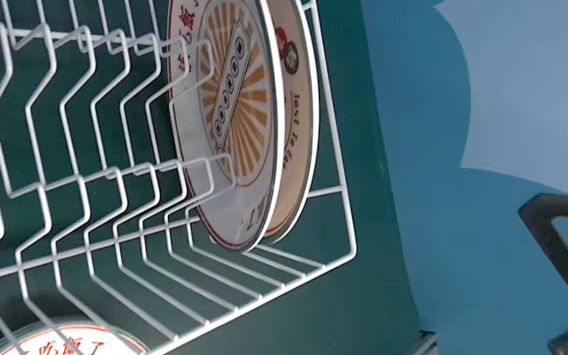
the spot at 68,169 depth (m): 0.293
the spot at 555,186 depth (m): 0.660
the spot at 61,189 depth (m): 0.286
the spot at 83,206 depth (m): 0.298
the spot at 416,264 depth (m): 0.759
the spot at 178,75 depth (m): 0.341
